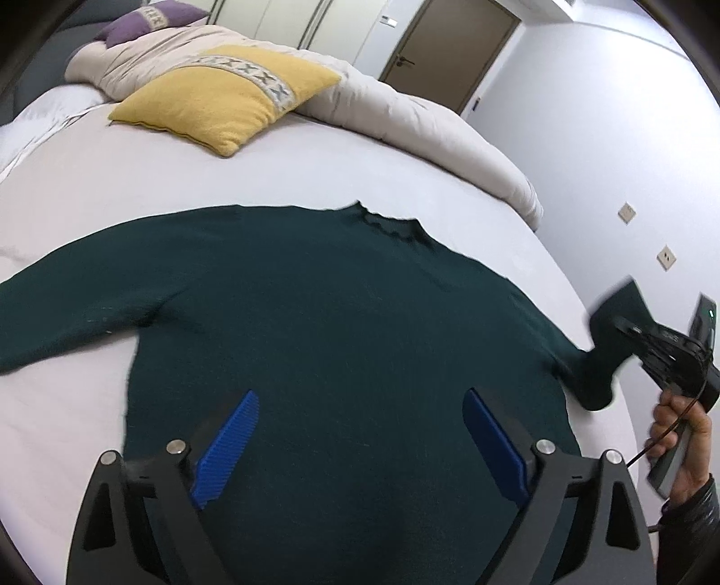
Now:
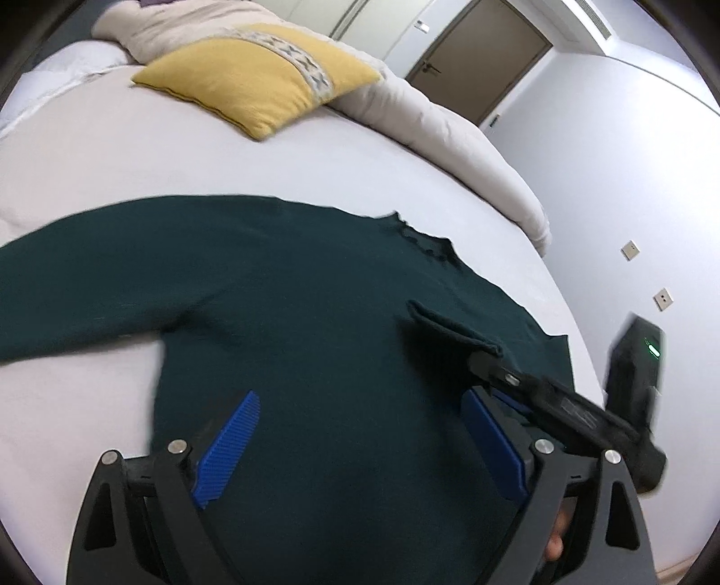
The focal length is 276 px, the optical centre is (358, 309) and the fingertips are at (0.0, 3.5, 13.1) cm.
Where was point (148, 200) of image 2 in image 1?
[124, 224]
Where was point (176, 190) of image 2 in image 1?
[149, 212]
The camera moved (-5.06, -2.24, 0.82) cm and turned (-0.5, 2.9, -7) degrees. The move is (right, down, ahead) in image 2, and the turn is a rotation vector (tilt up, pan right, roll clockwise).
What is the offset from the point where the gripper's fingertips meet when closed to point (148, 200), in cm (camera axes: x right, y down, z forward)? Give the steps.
Match in image 1: (124, 224)
Lens distortion: too large to triangulate
Estimated depth ~ 18.4 cm
Right of the camera ~ -19.3 cm
Down from the camera ~ -10.0 cm
Offset = (right, down, depth) - fingertips = (-19.3, -10.0, 18.4) - (0.0, 3.5, 13.1) = (-19.3, -13.5, 5.3) cm
Between the fingers? no
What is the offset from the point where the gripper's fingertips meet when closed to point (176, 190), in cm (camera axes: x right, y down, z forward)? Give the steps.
Match in image 1: (149, 212)
Lens distortion: too large to triangulate
Estimated depth ~ 21.2 cm
Right of the camera ~ -18.2 cm
Down from the camera ~ -11.9 cm
Offset = (right, down, depth) - fingertips = (-18.2, -11.9, 21.2) - (0.0, 3.5, 13.1) = (-18.2, -15.4, 8.1) cm
Between the fingers? no
